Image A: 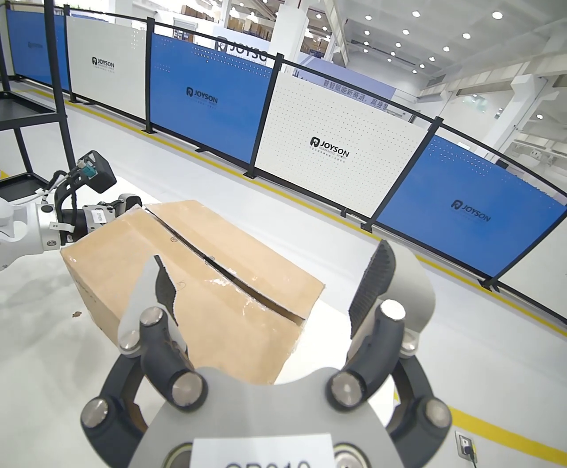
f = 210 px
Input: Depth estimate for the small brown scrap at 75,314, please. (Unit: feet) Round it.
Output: 1 foot
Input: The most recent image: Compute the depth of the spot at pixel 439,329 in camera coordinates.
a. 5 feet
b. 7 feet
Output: a. 5 feet
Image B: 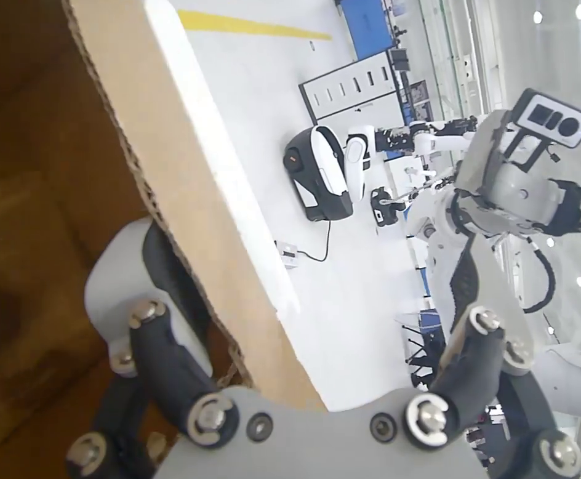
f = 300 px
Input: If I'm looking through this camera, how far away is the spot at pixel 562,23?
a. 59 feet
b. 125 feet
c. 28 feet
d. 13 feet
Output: d. 13 feet
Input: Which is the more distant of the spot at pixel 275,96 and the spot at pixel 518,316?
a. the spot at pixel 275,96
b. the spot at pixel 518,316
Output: a. the spot at pixel 275,96
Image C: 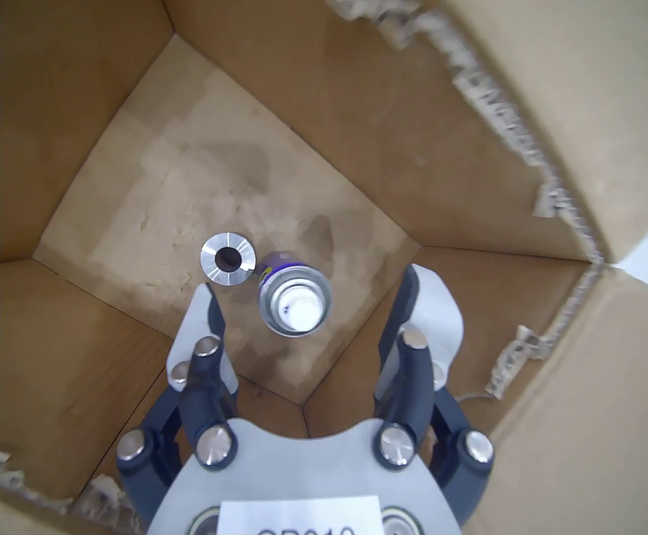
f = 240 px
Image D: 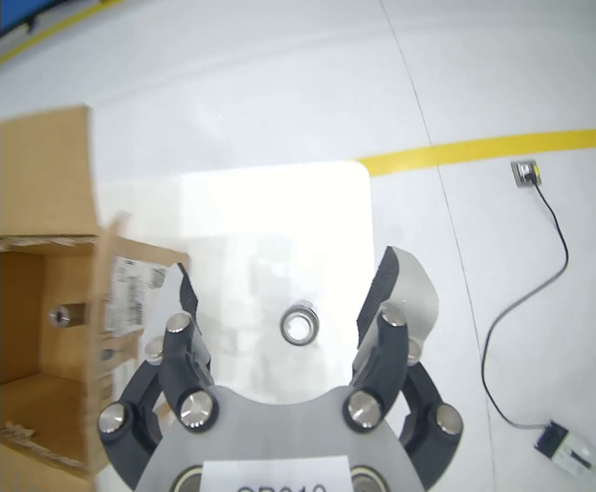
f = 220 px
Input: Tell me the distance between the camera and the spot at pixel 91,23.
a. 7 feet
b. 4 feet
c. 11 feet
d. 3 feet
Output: b. 4 feet
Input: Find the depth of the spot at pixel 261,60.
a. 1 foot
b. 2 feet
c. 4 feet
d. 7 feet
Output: c. 4 feet
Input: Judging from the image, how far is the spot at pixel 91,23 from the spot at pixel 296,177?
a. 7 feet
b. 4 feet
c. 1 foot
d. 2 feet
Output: a. 7 feet
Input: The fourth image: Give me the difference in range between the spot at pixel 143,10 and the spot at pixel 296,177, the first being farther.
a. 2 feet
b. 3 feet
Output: b. 3 feet
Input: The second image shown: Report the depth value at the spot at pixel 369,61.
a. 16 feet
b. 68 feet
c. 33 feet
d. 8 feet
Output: d. 8 feet
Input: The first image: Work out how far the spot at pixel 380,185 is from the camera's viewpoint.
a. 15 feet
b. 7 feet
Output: b. 7 feet
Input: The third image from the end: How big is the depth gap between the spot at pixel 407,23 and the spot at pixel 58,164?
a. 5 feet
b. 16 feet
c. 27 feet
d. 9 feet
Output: b. 16 feet
